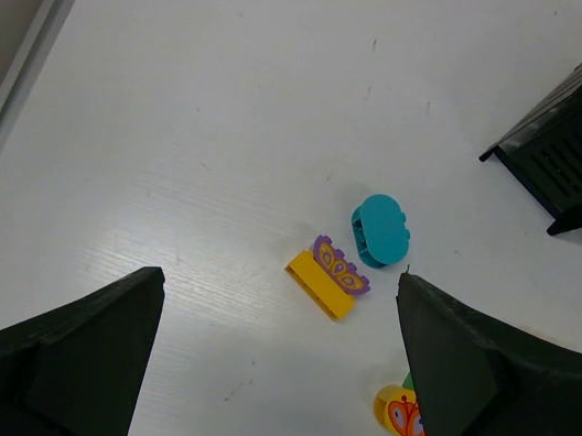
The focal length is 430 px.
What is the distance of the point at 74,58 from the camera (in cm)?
41.6

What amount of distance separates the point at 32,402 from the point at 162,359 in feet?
0.994

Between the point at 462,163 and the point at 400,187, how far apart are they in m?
0.073

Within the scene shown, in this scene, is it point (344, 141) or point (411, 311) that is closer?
point (411, 311)

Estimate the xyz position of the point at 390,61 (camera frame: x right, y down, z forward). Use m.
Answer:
(0.104, -0.164, 0.456)

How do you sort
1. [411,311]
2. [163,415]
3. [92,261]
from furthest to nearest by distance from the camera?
[92,261]
[163,415]
[411,311]

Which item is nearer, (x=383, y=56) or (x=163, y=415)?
(x=163, y=415)

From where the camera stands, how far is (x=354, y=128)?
0.432 m

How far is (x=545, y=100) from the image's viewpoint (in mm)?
436

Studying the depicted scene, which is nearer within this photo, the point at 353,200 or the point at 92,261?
the point at 92,261

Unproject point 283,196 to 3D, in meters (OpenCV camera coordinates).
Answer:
(-0.007, -0.020, 0.407)

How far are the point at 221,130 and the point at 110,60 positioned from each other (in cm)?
12.7

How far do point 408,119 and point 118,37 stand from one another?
0.297 metres

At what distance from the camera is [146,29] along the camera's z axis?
0.432 meters

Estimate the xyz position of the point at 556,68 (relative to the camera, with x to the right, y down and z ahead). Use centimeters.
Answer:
(29.5, -16.6, 48.0)

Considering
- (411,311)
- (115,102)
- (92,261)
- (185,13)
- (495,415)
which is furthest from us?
(185,13)

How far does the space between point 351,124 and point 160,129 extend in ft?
0.603

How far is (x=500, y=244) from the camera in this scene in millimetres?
421

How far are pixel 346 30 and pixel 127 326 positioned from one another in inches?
16.60

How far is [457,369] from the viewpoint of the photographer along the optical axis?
0.304 feet

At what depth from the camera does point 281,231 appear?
1.307 feet

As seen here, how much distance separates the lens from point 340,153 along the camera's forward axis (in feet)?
1.391

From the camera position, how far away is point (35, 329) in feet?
0.295
